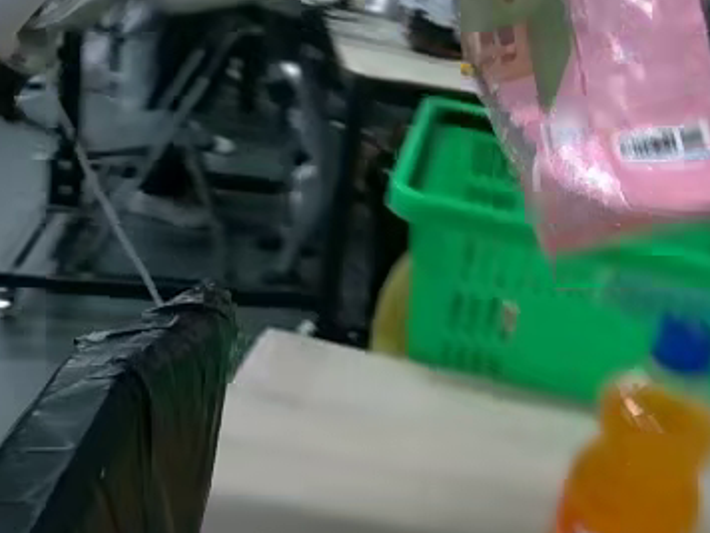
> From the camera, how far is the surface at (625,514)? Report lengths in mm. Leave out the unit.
338
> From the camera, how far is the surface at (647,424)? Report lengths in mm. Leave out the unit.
332
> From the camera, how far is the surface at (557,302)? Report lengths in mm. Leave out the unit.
543
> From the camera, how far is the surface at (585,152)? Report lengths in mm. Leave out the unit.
298
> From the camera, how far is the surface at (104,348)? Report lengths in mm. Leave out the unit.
80
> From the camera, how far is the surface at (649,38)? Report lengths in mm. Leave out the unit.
293
